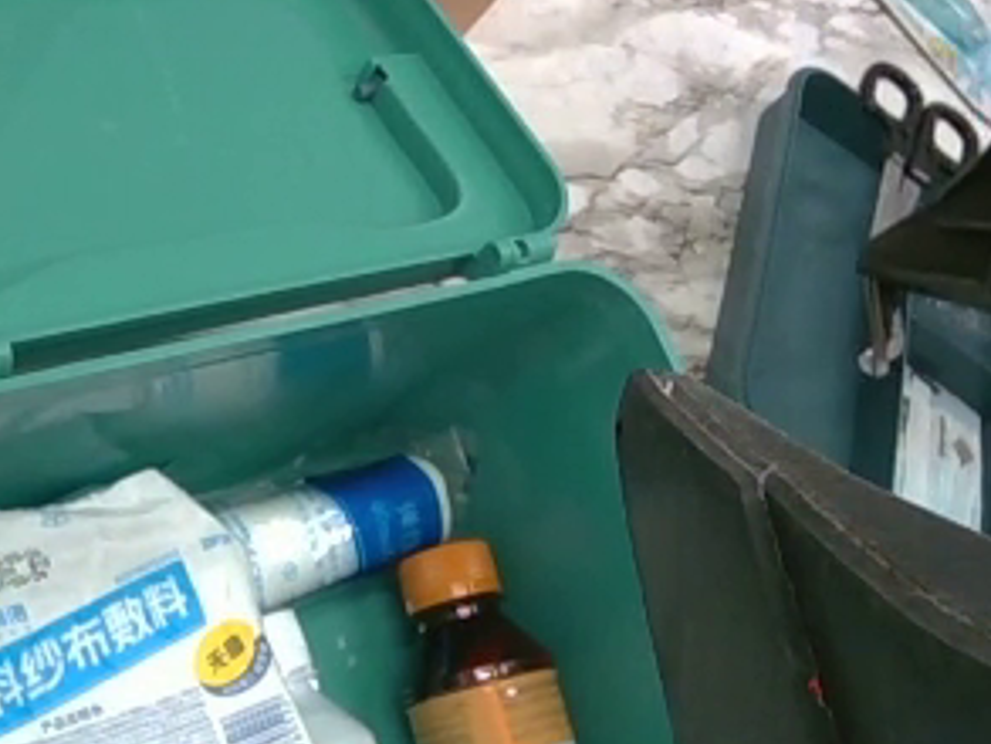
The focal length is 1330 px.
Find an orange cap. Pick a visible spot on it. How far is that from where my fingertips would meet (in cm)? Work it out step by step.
Where the fingertips would meet: at (255, 402), depth ~ 14.9 cm
Orange cap: at (448, 573), depth ~ 38.4 cm
Ahead = object depth - fingertip depth = 38.4 - 14.9 = 23.5 cm
Right of the fingertips ~ 4.4 cm
Down from the fingertips ~ 7.9 cm
Total distance = sqrt(ahead**2 + right**2 + down**2) = sqrt(23.5**2 + 4.4**2 + 7.9**2) = 25.2 cm
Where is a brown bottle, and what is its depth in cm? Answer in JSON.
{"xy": [492, 728], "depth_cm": 35.8}
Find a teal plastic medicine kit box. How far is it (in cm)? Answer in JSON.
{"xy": [123, 167], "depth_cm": 34.2}
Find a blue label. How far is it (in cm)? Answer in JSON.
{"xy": [42, 674], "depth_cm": 28.3}
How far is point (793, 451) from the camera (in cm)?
11.5
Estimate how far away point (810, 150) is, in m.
0.617
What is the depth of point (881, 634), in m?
0.083
